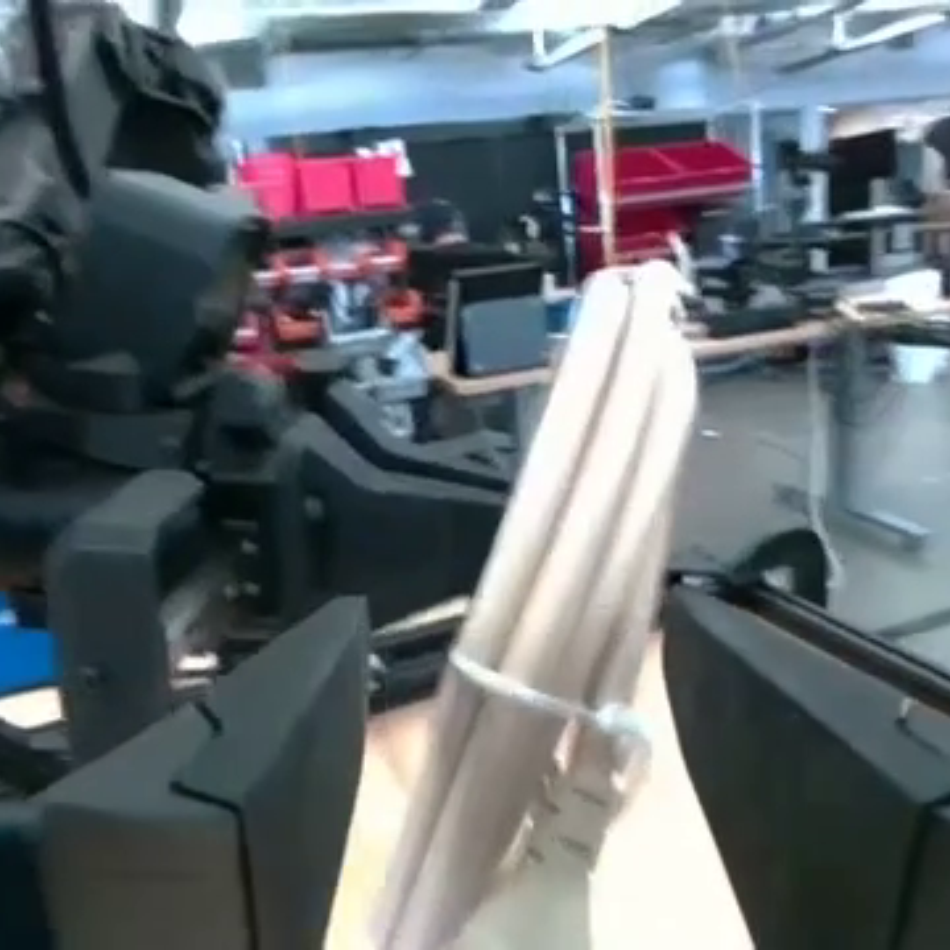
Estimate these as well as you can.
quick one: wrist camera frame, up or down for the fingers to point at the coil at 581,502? Up.
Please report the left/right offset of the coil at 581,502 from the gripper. Right: 9 mm.
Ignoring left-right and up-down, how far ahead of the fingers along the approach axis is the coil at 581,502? 8 mm.
